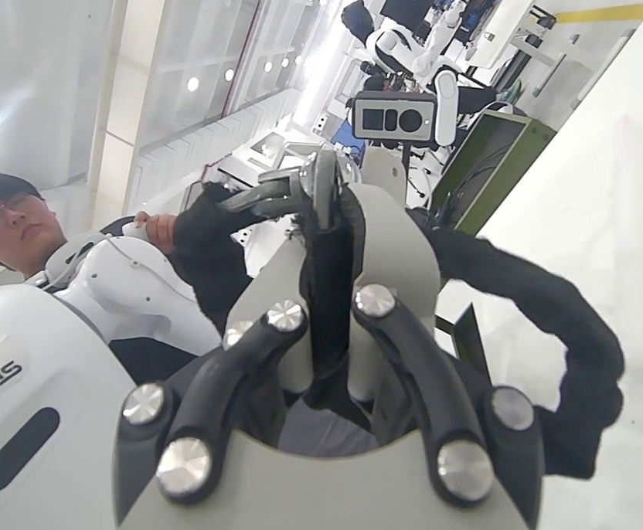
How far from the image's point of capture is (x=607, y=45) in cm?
185.2

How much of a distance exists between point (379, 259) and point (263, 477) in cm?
5.7

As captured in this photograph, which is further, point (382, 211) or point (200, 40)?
point (200, 40)

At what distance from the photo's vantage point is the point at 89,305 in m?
0.46

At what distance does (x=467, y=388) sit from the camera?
0.262 feet

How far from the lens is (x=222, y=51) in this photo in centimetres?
500.7

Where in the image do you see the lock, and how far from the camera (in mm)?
(322,187), 111 mm

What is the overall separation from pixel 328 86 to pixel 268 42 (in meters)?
1.18

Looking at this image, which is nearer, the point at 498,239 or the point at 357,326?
the point at 357,326

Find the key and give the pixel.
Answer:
[256,200]

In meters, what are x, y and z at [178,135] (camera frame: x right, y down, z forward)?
(-2.059, -1.850, 5.185)

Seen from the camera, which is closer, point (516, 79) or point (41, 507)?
point (41, 507)

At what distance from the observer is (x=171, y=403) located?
77 mm

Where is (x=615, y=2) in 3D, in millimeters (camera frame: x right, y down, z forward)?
(1822, -1602, 1960)

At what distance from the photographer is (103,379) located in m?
0.37

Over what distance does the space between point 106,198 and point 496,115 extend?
468.0 cm

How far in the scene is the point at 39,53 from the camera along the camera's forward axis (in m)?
3.07

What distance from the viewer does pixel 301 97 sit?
5.49m

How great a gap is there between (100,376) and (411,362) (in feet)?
1.25
